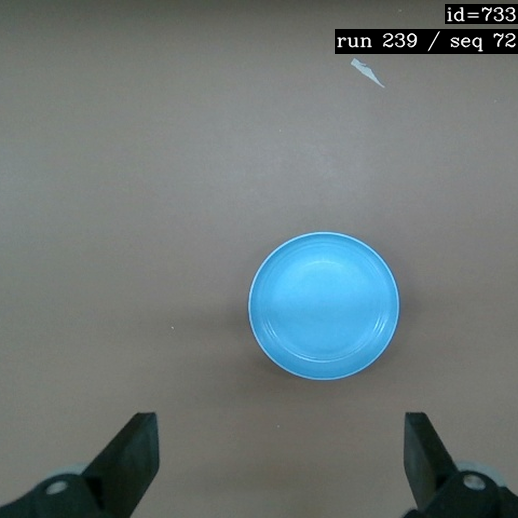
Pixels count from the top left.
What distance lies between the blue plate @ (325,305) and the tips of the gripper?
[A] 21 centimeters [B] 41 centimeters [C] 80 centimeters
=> [B]
